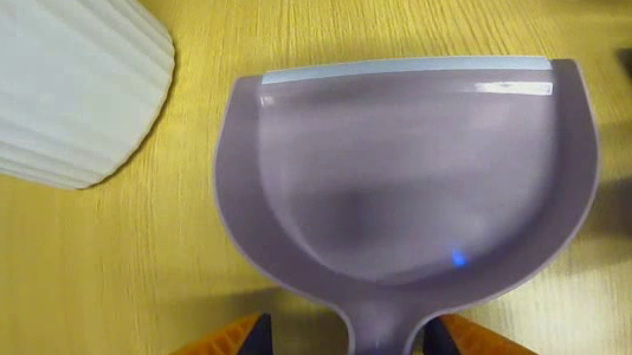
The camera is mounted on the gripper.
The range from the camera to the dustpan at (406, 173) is 175 millimeters.
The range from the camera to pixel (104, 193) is 246 millimeters.
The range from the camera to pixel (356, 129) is 184 millimeters.
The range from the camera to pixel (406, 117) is 178 millimeters.
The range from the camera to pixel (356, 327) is 130 millimeters.
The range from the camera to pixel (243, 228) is 165 millimeters.
